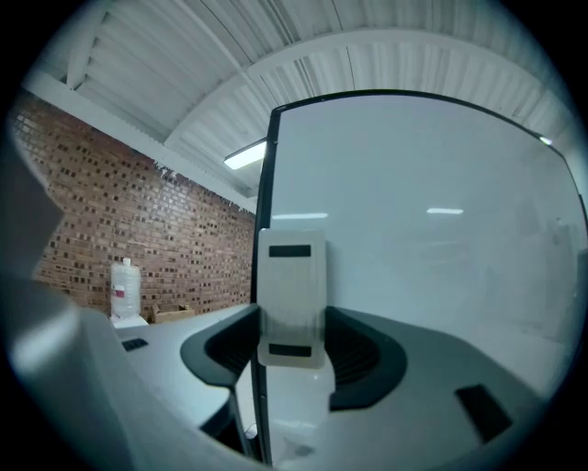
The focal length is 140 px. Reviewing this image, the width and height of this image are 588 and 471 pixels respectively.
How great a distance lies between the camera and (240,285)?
227.4 cm

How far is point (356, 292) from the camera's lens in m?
0.111

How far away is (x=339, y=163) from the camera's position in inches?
5.95

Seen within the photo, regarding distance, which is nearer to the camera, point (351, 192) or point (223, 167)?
point (351, 192)

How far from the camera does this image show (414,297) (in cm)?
10.0

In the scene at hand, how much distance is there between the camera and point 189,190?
155.9 cm

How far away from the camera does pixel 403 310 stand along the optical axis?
103 mm

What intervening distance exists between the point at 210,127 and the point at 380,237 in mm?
2038

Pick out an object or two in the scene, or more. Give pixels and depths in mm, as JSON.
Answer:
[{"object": "flat white rectangular eraser", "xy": [291, 276], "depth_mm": 94}]

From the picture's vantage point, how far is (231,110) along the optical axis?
1.126 m

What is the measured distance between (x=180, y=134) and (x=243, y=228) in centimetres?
176.9

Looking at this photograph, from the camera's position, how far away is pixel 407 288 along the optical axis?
104 mm

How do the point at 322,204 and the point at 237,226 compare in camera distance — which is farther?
the point at 237,226

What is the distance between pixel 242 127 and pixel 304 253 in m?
1.881

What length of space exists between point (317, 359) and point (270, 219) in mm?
138

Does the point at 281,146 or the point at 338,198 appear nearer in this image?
the point at 338,198

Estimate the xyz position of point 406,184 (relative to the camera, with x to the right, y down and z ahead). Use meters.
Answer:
(0.127, -0.054, 0.123)

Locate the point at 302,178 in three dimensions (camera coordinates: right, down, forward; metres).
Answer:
(0.013, -0.065, 0.159)
